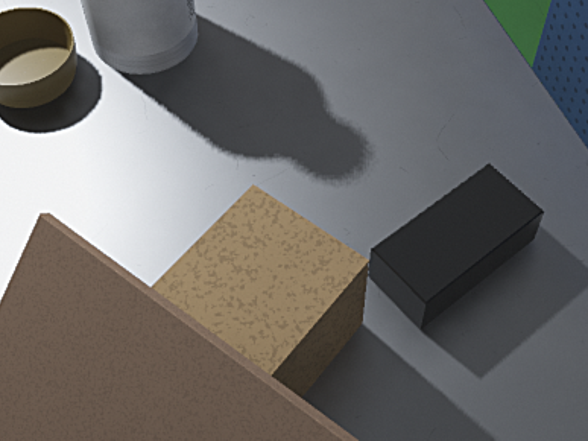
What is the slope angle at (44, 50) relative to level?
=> 0 deg
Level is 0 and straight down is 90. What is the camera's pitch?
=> 57 deg
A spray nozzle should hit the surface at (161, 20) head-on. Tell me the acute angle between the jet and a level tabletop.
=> 0 deg
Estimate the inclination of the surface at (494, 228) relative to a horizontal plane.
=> 0 deg
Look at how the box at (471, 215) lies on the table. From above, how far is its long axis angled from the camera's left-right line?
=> 39 deg
